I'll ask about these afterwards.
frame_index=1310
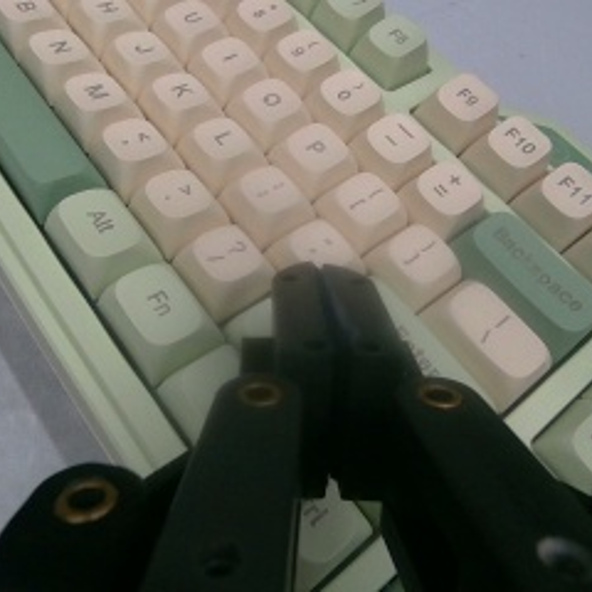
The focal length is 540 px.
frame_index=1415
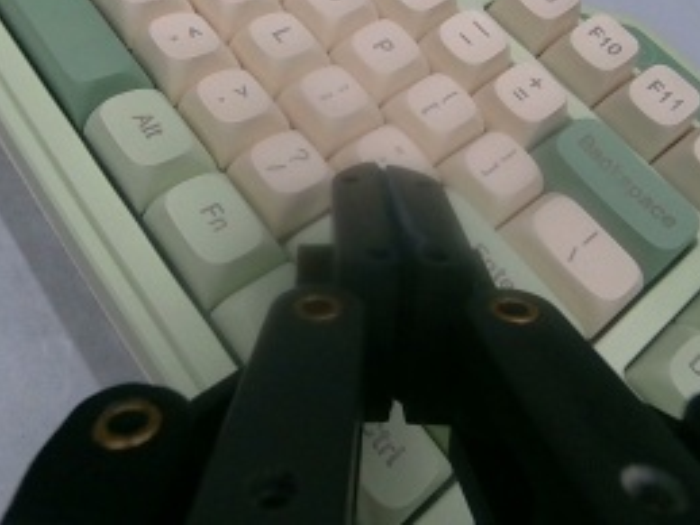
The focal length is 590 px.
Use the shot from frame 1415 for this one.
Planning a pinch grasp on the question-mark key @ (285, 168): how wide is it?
Approx. 0.6 inches
